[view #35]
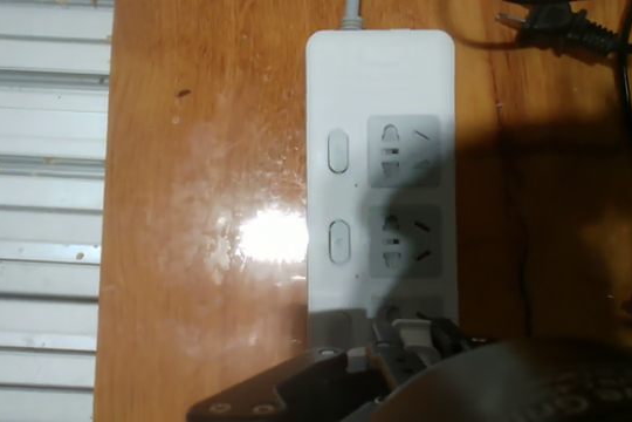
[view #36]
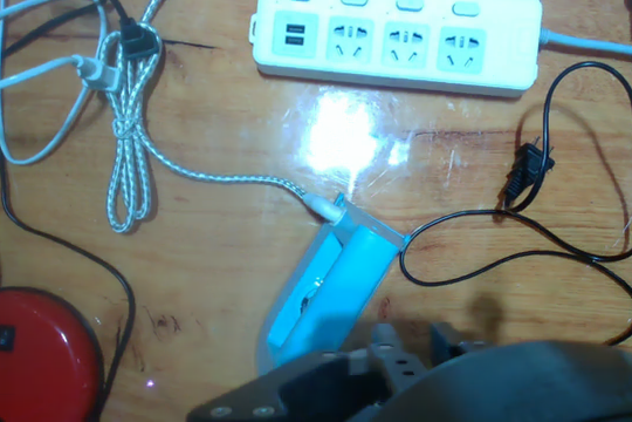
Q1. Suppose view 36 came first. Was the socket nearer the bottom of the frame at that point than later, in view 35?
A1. No.

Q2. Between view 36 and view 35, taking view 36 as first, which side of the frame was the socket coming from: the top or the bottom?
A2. The top.

